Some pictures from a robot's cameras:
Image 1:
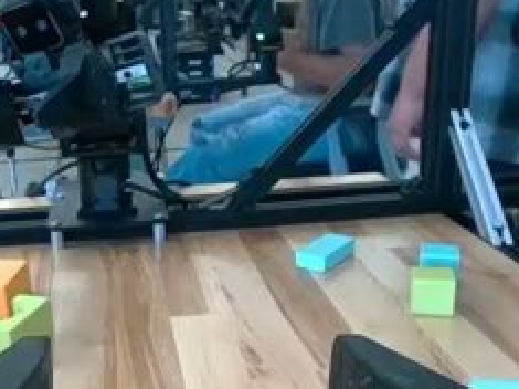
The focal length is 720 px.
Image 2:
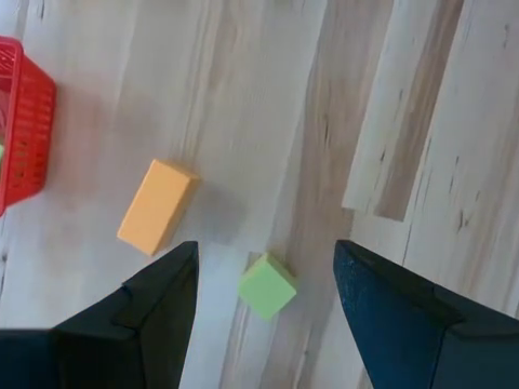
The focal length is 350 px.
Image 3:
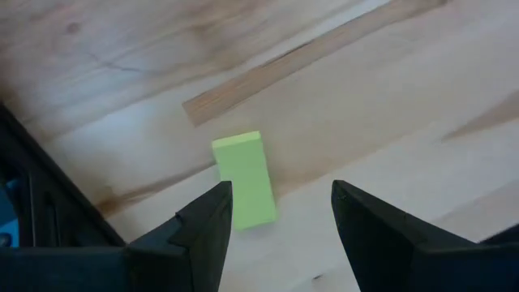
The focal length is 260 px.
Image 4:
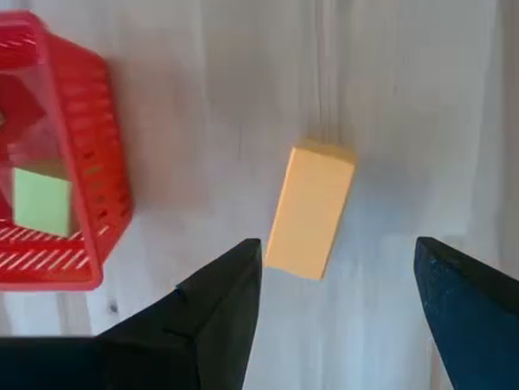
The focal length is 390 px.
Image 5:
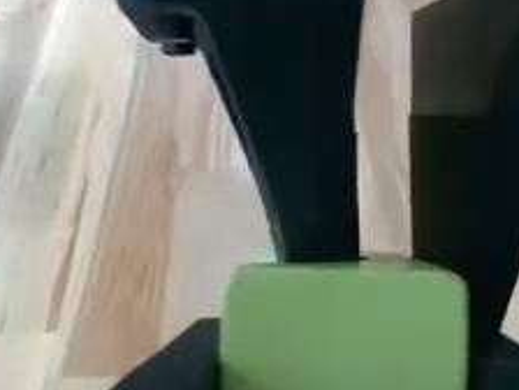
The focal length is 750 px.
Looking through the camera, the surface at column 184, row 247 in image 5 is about 345 millimeters away.
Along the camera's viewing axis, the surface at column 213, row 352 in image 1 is 510 millimeters out.
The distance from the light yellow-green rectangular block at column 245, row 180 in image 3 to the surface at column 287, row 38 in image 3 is 91 millimeters.
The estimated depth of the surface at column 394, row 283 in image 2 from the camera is 77 millimeters.
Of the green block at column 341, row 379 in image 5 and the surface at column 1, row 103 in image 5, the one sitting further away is the surface at column 1, row 103 in image 5.
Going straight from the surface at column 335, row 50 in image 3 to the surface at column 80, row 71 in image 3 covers 147 millimeters.
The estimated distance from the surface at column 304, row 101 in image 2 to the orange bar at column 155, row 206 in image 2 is 127 millimeters.
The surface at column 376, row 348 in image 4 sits 223 millimeters from the camera.
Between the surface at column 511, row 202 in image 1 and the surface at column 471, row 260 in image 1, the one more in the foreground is the surface at column 471, row 260 in image 1.
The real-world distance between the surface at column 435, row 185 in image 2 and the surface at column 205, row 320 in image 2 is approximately 193 millimeters.
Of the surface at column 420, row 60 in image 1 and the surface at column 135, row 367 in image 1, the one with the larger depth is the surface at column 420, row 60 in image 1.
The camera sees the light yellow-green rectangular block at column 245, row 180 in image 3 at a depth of 172 millimeters.
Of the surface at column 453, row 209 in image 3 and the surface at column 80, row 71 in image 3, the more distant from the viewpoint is the surface at column 453, row 209 in image 3.
